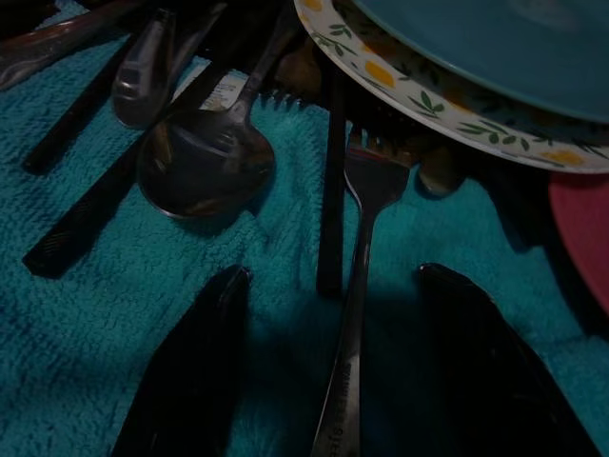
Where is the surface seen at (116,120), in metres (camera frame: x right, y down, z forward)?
(-0.067, -0.036, 0.131)

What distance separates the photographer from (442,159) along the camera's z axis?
5.62 inches

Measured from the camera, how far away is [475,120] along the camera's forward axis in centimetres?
14.1

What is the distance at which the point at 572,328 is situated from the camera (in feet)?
0.39

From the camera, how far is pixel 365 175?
0.13 m

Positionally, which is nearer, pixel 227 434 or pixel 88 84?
pixel 227 434

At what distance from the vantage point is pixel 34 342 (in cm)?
9.3

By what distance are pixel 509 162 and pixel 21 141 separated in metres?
0.17

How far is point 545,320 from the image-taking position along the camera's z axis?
120mm

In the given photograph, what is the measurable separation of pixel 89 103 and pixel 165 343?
9.9 centimetres

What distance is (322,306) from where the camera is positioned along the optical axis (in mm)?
105

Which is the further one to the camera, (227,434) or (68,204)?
(68,204)

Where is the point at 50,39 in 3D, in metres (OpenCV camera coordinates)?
(-0.094, -0.068, 0.139)

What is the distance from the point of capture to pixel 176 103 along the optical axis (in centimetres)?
14.0

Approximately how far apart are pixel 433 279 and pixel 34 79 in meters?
0.15
